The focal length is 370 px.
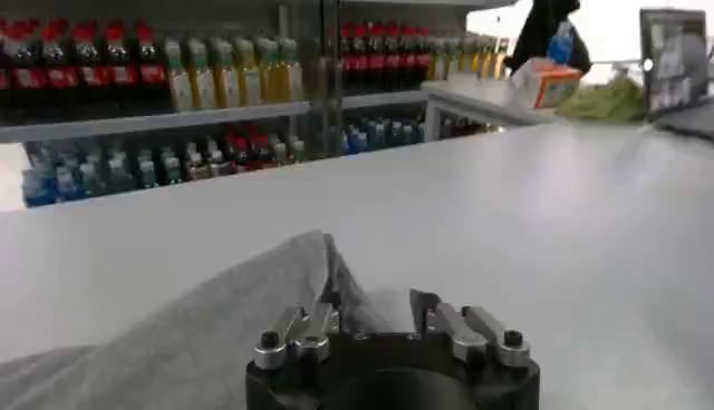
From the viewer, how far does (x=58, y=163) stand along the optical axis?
1180 mm

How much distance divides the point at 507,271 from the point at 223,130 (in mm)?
1261

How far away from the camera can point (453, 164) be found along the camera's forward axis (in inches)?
22.99

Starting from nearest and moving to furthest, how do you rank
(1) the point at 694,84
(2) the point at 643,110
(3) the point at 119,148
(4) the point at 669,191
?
(4) the point at 669,191 → (2) the point at 643,110 → (1) the point at 694,84 → (3) the point at 119,148

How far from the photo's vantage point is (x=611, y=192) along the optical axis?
1.657 ft

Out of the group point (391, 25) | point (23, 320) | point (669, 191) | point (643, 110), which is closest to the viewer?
point (23, 320)

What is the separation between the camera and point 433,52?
147.6 centimetres

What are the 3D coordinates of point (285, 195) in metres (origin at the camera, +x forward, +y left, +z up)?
(0.475, 0.094, 0.018)

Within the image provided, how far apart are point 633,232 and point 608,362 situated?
0.726ft

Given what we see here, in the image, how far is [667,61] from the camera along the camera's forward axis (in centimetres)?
86.6

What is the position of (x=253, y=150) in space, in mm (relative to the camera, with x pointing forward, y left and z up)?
(1289, 365, 206)

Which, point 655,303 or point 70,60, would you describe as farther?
point 70,60

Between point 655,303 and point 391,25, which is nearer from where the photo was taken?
point 655,303

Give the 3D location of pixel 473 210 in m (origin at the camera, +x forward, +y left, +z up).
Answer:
(0.447, -0.140, 0.000)

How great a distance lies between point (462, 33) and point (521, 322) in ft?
5.54

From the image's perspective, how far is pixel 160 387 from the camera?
0.21m

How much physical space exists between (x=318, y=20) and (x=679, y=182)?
988 mm

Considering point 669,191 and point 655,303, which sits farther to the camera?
point 669,191

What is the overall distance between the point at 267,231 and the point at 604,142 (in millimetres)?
683

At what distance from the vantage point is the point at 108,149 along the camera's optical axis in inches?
47.88

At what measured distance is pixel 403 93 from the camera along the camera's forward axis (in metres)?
1.46

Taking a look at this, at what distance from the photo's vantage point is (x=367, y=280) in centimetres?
32.6

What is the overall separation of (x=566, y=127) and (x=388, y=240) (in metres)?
0.64
